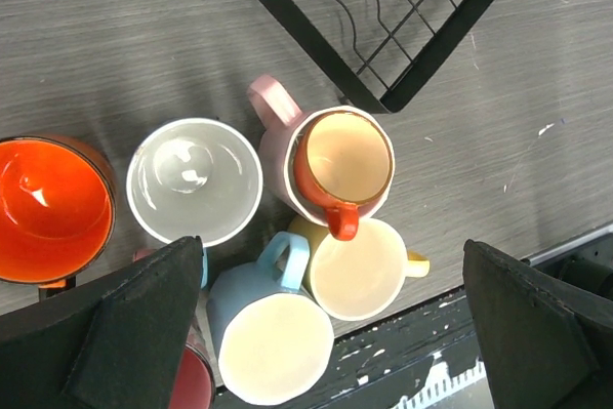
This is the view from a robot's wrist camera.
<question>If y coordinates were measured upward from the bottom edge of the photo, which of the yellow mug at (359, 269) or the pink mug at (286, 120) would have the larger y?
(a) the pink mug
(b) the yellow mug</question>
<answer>a</answer>
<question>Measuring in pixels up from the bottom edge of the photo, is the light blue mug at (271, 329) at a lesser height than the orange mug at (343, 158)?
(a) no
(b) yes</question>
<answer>b</answer>
